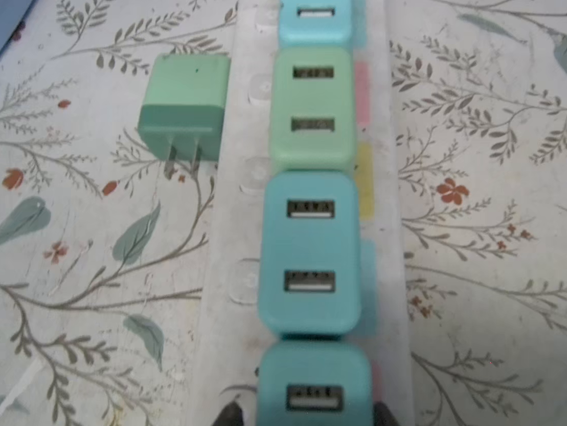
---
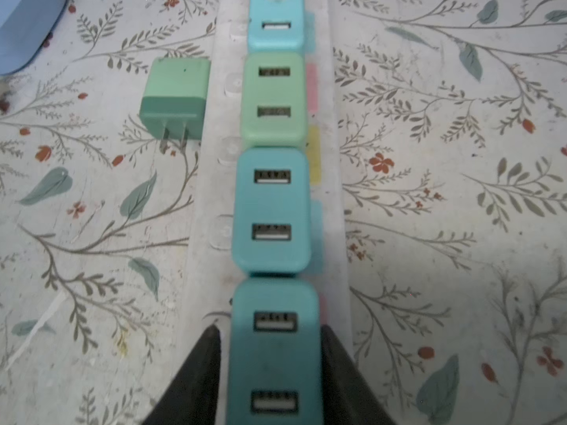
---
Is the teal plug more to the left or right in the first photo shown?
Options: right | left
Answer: left
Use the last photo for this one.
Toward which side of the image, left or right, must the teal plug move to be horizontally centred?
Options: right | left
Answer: right
